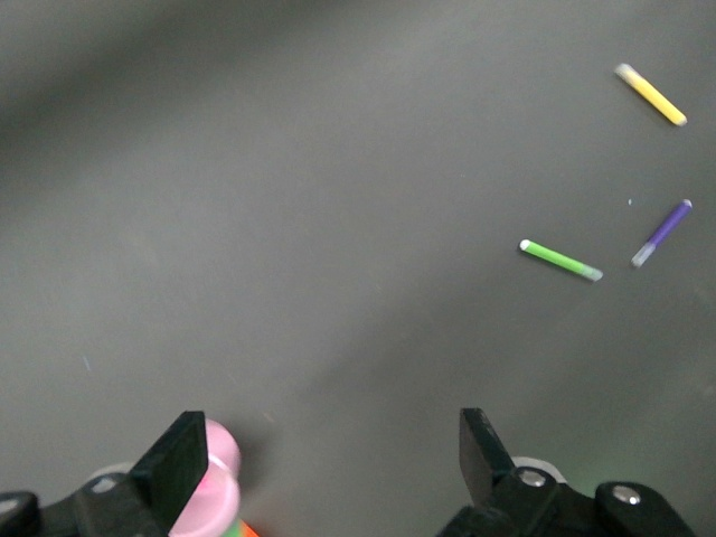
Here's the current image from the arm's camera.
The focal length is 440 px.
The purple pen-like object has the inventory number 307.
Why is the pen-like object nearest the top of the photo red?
The pen-like object nearest the top of the photo is not red; it is yellow.
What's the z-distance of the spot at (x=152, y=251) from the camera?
I'd estimate 0.500 m.
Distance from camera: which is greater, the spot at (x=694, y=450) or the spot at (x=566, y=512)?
The spot at (x=694, y=450), I'd say.
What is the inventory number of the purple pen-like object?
Number 307
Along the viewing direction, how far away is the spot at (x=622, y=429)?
0.634 m.
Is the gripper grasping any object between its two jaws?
No, the space between the two jaws is empty, although a pink object lies beside the left jaw.
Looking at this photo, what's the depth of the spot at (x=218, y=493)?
Somewhere near 0.450 m.
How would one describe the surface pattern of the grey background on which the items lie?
Plain, with soft shadows
